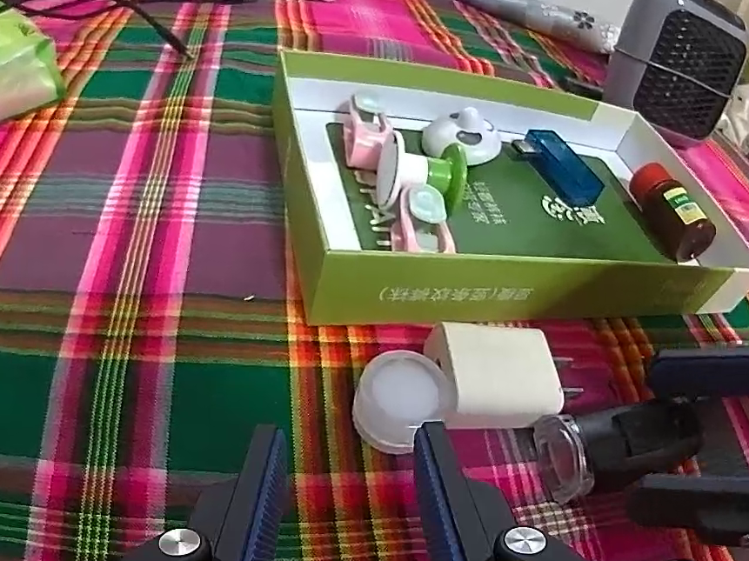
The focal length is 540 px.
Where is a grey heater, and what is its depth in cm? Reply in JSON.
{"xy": [678, 58], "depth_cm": 31.6}
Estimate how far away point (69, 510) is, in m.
0.124
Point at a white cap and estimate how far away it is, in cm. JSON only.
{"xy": [401, 397], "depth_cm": 15.0}
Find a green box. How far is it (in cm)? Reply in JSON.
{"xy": [521, 295], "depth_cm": 18.8}
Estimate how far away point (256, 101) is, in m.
0.271
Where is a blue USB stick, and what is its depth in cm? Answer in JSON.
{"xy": [565, 163], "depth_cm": 26.6}
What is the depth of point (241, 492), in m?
0.094
